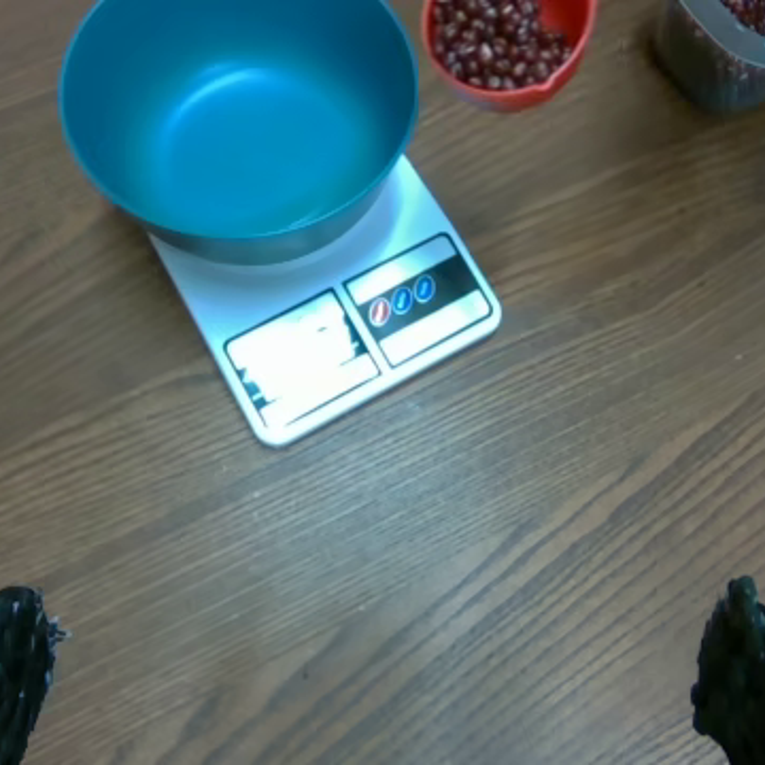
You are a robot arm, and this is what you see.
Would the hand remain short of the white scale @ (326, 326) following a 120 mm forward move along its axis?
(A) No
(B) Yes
(B) Yes
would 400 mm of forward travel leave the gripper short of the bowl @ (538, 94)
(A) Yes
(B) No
(B) No
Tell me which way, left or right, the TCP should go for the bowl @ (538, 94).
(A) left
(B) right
(B) right
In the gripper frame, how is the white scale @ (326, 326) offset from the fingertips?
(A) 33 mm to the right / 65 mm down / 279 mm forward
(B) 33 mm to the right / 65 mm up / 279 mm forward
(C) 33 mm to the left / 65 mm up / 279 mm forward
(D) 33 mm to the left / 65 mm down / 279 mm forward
(D) 33 mm to the left / 65 mm down / 279 mm forward
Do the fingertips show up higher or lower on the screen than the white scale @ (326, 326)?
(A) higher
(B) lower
(B) lower
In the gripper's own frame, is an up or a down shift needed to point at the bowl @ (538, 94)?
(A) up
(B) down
(A) up
